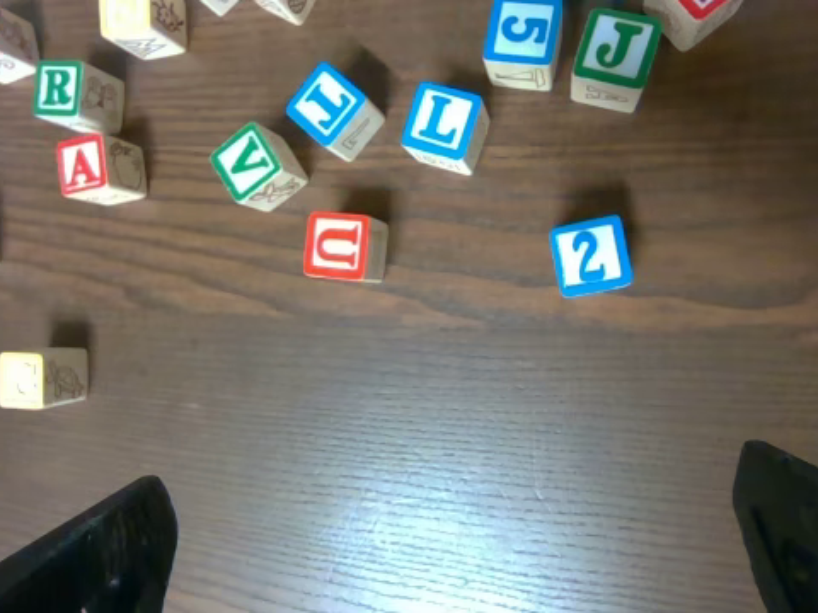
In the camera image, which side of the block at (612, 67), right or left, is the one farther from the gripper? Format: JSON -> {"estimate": "right"}
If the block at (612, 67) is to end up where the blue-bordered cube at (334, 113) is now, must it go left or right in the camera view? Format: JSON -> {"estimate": "left"}
